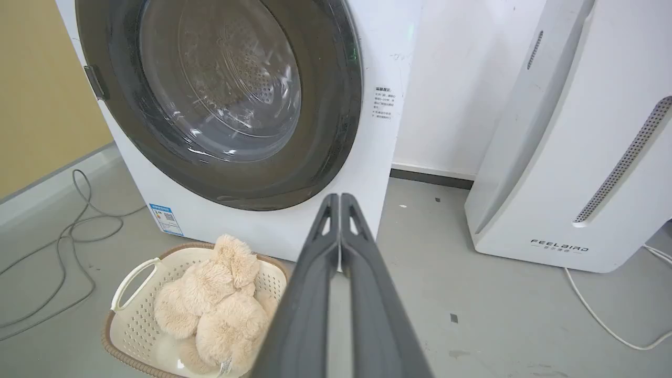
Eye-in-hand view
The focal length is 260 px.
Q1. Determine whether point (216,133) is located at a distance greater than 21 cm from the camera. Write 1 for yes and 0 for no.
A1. 1

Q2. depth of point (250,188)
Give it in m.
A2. 0.502 m.

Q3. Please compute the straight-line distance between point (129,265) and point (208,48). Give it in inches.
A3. 24.3 in.

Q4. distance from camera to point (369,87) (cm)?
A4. 37.3 cm.

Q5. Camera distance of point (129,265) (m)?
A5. 0.682 m.

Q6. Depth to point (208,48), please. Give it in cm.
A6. 43.6 cm.

